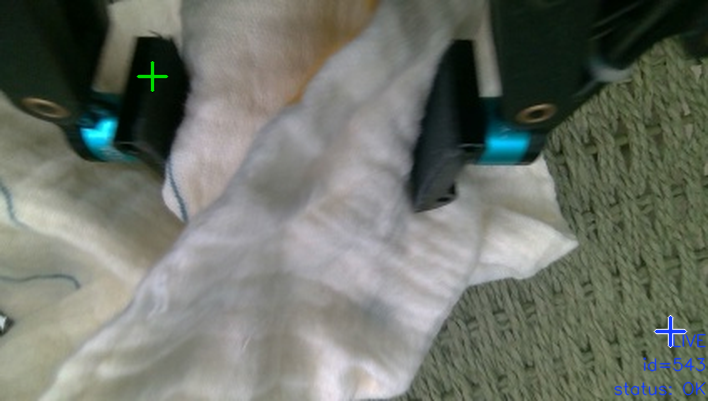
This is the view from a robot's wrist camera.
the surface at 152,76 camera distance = 73 mm
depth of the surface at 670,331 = 131 mm
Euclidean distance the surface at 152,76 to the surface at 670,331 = 182 mm
